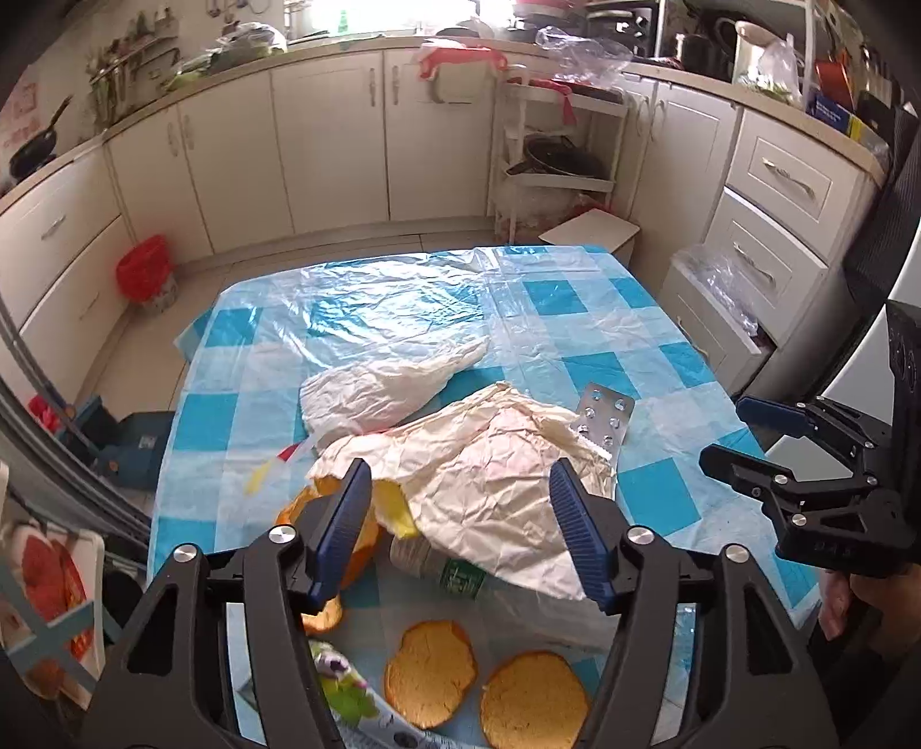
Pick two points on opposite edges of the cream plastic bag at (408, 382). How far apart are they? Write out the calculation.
Physical size ≈ 14.1 cm
Endpoints: (303, 416), (477, 361)
Apparent size = sqrt((477 - 303)^2 + (416 - 361)^2) = 182 px
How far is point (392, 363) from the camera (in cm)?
27.5
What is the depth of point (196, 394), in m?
0.25
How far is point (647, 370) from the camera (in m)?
0.29
